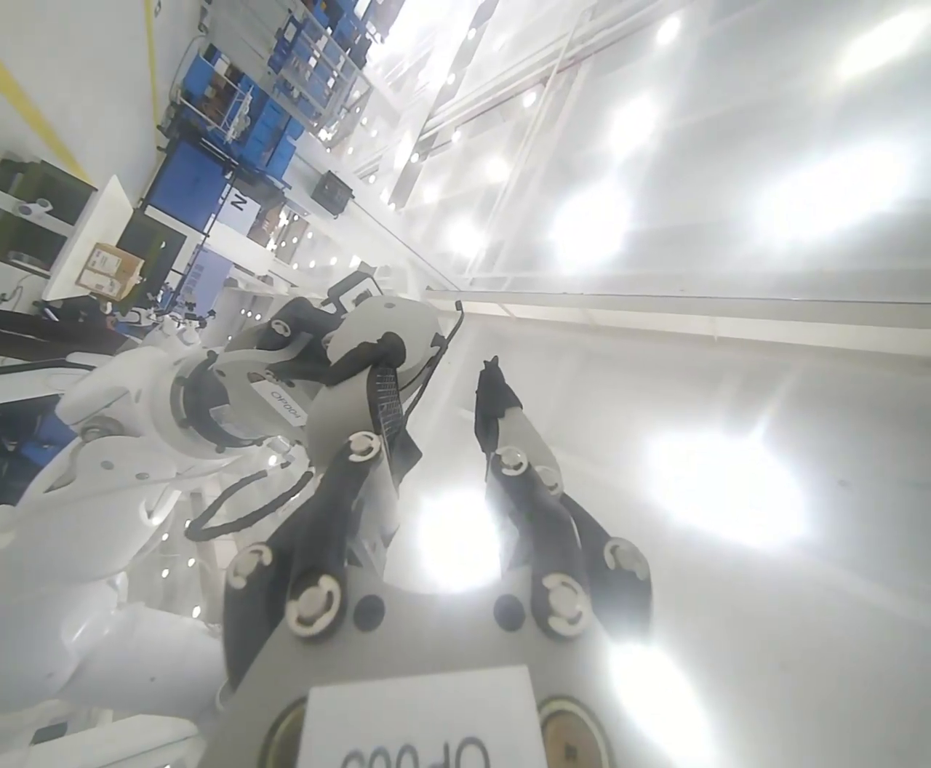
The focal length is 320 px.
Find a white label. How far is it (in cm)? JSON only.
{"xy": [454, 718], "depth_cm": 4.9}
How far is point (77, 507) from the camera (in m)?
0.223
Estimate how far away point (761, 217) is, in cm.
196.8
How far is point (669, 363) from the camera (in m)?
2.225
